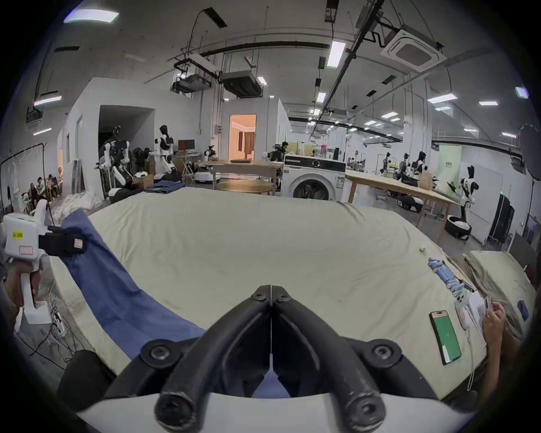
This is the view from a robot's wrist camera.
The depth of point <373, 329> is 23.1 cm.
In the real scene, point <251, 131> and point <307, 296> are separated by 698.0 cm, point to point.
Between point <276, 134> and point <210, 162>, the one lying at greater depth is point <276, 134>.
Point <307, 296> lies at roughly 32.7 cm from the camera.
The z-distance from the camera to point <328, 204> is 97.3 cm.
